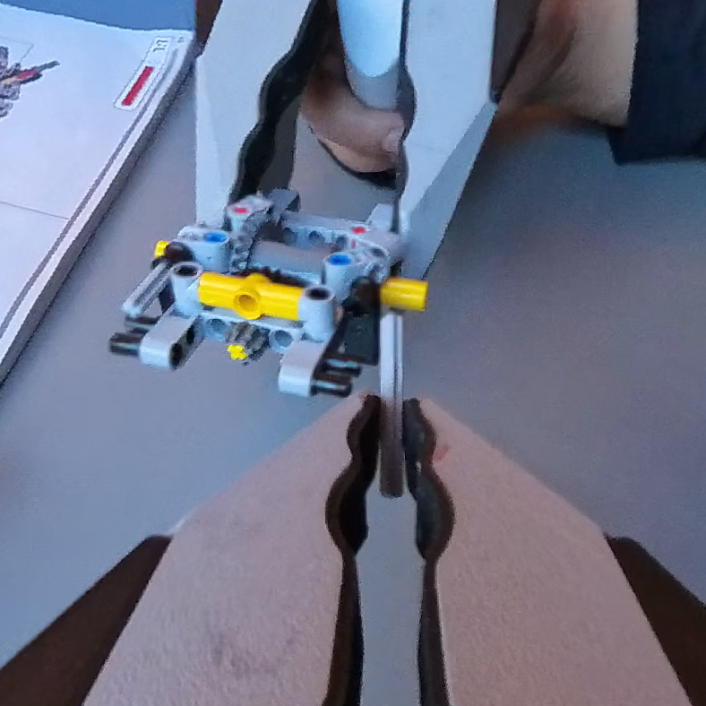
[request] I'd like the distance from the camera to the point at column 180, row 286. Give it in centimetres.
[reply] about 17.3 centimetres
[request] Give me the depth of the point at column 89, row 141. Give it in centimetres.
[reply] about 33.4 centimetres
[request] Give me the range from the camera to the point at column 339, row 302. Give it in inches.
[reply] about 7.0 inches
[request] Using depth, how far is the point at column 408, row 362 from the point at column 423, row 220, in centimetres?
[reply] about 8.1 centimetres
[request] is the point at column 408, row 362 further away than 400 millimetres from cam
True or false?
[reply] false
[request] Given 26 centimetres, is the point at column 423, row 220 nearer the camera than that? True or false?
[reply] true
